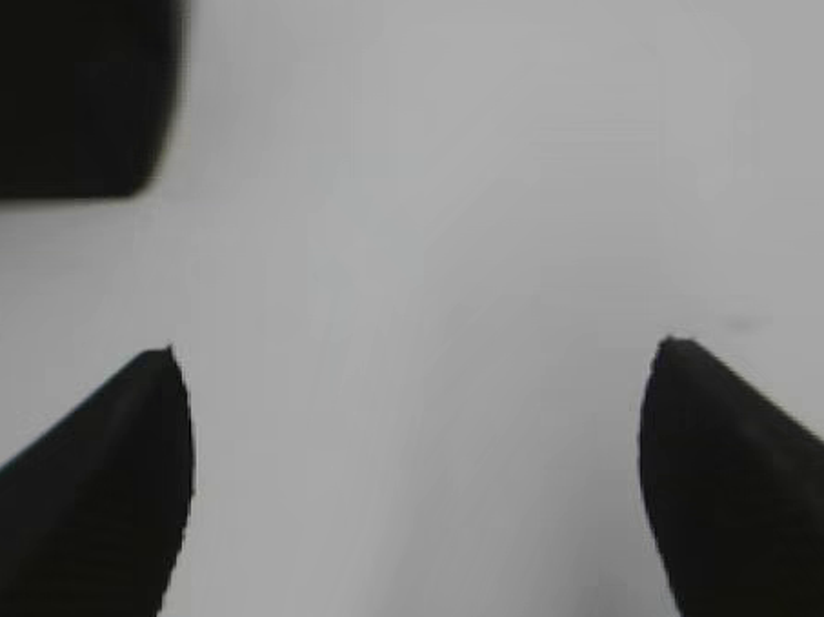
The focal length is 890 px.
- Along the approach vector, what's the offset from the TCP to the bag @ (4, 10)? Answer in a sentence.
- Projected onto the approach axis, the distance from the fingertips to the bag @ (4, 10) comes to 25.5cm.
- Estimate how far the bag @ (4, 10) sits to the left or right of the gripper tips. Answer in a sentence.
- Seen from the wrist camera, the bag @ (4, 10) is offset from the fingertips by 15.4cm to the left.
